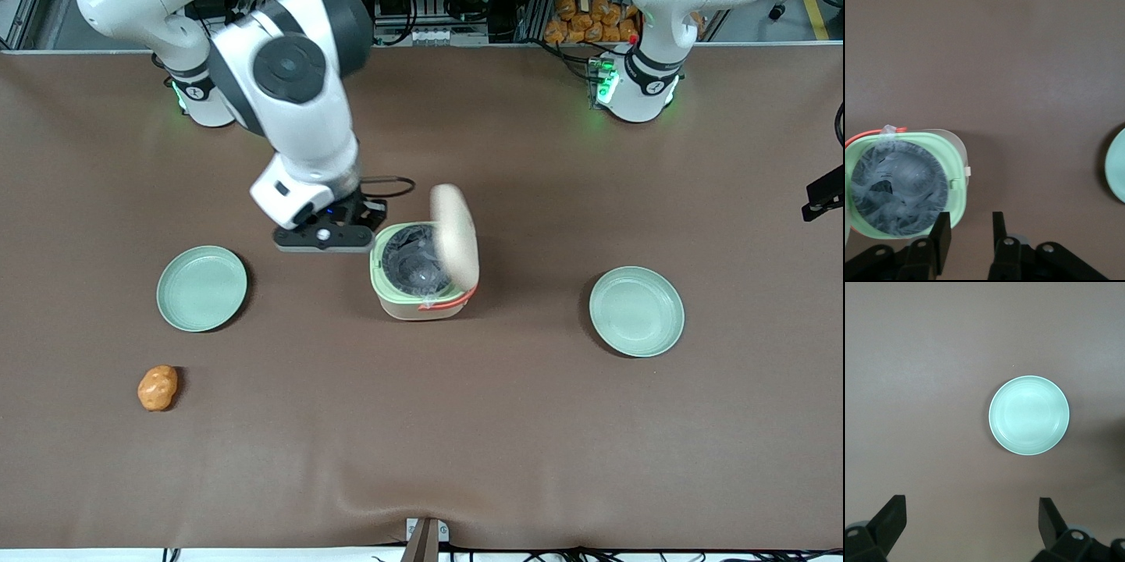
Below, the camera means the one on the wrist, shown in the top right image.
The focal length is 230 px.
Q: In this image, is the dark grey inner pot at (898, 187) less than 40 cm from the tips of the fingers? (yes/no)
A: yes
